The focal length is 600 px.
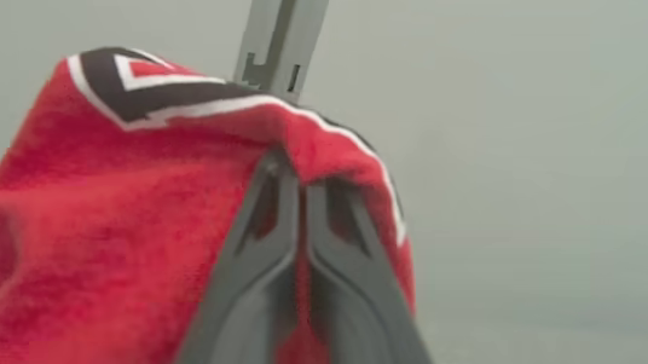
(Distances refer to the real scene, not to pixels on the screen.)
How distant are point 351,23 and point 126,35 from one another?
256mm

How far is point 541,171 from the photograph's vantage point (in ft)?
2.744

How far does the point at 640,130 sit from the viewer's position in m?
0.842

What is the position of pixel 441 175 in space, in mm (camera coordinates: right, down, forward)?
(157, -10, 807)

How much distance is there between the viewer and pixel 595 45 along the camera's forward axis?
0.770 metres

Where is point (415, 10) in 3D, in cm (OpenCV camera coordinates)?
(10.7, -20.3, 70.2)

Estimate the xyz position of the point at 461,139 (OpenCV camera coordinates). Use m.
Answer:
(0.178, -0.057, 0.789)

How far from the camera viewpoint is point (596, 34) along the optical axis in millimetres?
765

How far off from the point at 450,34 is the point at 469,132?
135 mm

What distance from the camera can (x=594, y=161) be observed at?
2.782 ft

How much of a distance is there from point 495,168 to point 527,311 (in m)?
0.259

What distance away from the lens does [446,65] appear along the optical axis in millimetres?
740

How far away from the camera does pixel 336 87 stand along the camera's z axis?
2.372ft

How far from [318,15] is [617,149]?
1.528 feet

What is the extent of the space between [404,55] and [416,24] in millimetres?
38

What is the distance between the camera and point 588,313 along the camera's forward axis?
97.3cm

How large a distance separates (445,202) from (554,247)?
0.652 feet

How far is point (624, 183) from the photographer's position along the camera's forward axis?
2.873ft
